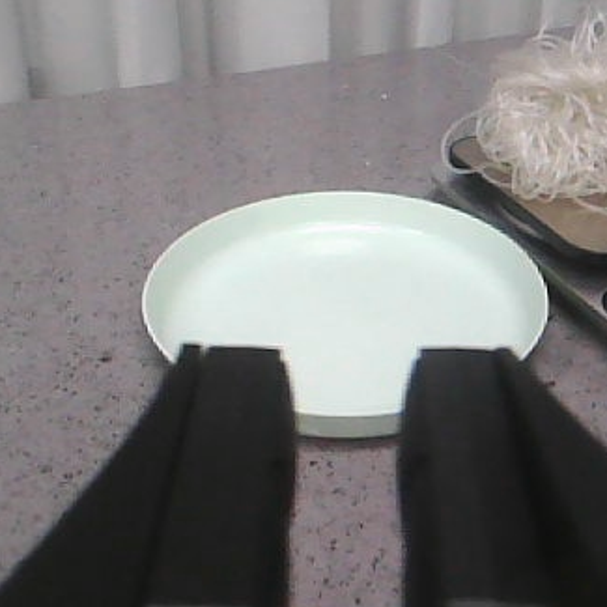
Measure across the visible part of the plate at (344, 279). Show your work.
Real size ≈ 17.8 cm
Edge pixels: (144, 314), (546, 314)
Apparent size = 546 − 144 = 402 px
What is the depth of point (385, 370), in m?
0.389
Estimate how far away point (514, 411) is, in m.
0.097
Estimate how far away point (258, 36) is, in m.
0.763
